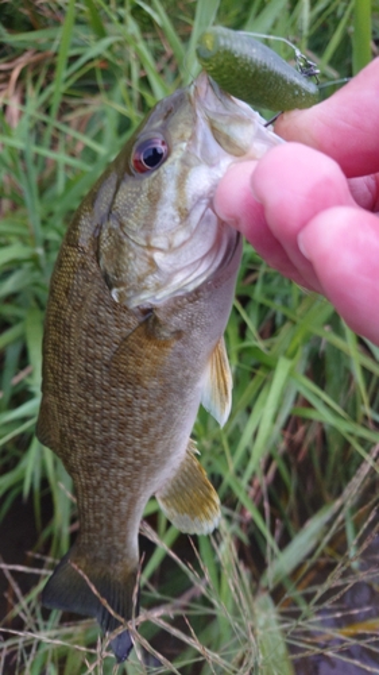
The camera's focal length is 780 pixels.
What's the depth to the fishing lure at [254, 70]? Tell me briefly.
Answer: Approximately 8.4 inches.
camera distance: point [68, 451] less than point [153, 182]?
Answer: No
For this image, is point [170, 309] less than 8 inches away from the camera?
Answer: No
